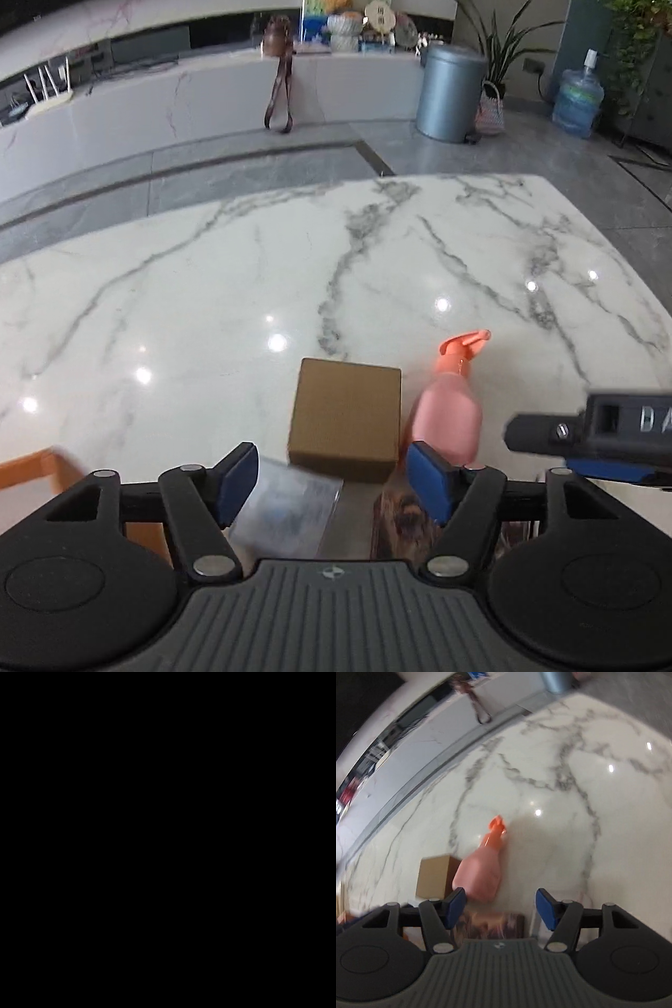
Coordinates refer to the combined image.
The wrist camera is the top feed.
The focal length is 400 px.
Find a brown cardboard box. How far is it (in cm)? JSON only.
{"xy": [343, 419], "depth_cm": 22.9}
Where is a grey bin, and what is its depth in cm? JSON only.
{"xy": [449, 90], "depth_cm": 129.1}
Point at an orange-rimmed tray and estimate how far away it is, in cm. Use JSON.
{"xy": [11, 473], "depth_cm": 12.9}
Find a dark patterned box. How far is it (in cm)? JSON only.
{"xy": [405, 519], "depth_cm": 21.4}
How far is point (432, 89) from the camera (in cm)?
134.3
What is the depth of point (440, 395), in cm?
24.1
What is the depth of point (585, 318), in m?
0.343
